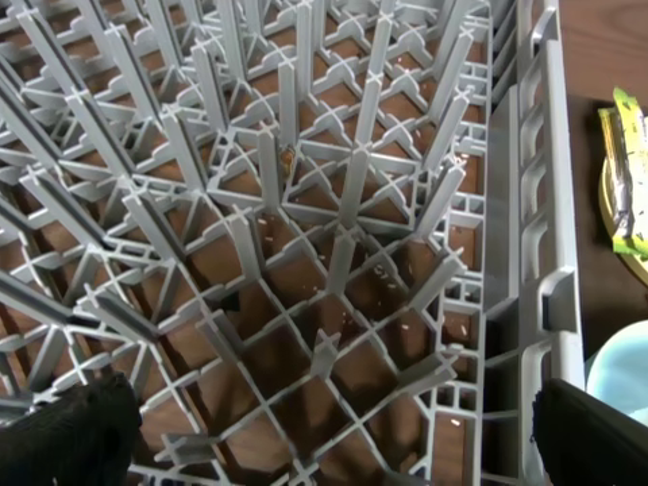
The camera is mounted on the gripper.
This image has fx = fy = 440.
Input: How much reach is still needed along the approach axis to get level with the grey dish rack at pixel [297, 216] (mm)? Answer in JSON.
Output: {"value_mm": 213}
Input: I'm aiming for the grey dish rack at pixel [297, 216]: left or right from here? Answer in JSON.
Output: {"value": "left"}
